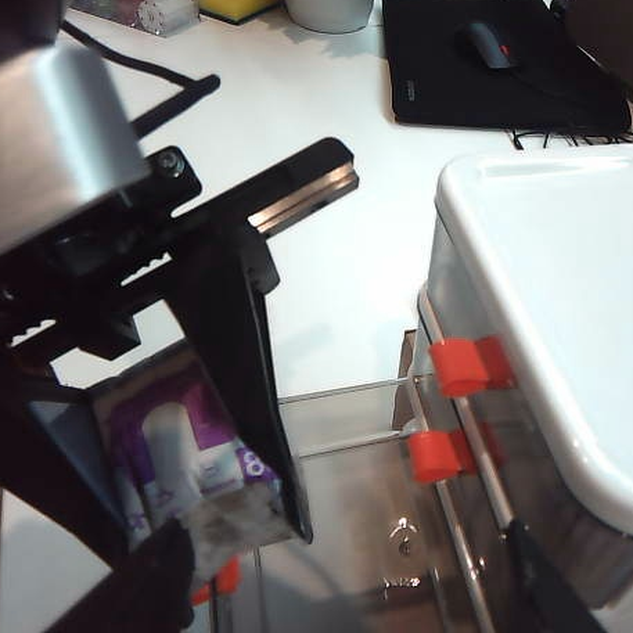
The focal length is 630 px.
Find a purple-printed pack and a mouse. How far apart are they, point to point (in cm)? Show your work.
Purple-printed pack: pixel (182, 463), depth ~ 16.4 cm
Mouse: pixel (489, 43), depth ~ 80.1 cm
Difference in the image plane ~ 40.1 cm
Depth difference = 80.1 - 16.4 = 63.7 cm
Distance = sqrt(difference in the image plane**2 + depth difference**2) = sqrt(40.1**2 + 63.7**2) = 75.3 cm
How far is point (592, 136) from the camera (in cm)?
74.5
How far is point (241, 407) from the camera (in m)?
0.16
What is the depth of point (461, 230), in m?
0.19
